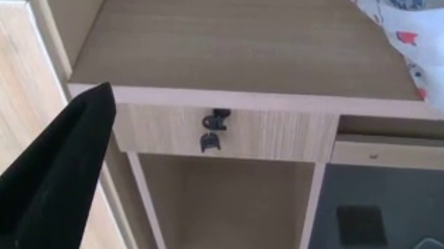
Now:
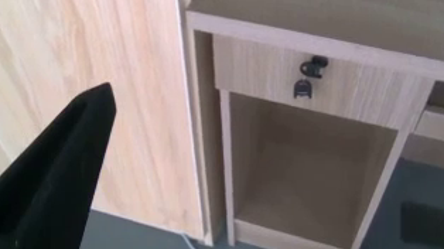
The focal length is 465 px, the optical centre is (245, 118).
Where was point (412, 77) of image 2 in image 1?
[316, 114]
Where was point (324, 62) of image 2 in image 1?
[226, 113]
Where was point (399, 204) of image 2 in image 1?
[334, 209]
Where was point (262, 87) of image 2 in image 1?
[168, 144]
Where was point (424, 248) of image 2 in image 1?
out of view
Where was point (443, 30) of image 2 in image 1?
[339, 61]
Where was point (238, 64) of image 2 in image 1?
[138, 127]
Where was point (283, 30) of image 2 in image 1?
[176, 89]
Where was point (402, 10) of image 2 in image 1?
[296, 45]
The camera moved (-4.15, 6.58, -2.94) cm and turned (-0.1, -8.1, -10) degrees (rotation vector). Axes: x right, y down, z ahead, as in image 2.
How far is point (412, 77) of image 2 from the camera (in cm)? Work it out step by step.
Match in image 1: (316, 114)
Lens distortion: small
Without the rotation = (316, 114) rotated by (0.1, 8.1, 10) degrees = (385, 132)
Parallax in y = 132 - 77 = 55 px
Pixels from centre = 132 - 118 = 14 px
Depth = (focal length * move down - pixels from centre * move ahead) / parallax = (465 * 6.58 - 14 * (-2.94)) / 55 = (3059.7 - (-41.16)) / 55 = 3100.86 / 55 = 56.4 cm
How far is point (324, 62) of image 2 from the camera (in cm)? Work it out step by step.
Match in image 1: (226, 113)
Lens distortion: small
Without the rotation = (226, 113) rotated by (0.1, 8.1, 10) degrees = (293, 115)
Parallax in y = 115 - 62 = 53 px
Pixels from centre = 115 - 118 = -3 px
Depth = (focal length * move down - pixels from centre * move ahead) / parallax = (465 * 6.58 - (-3) * (-2.94)) / 53 = (3059.7 - 8.82) / 53 = 3050.88 / 53 = 57.6 cm
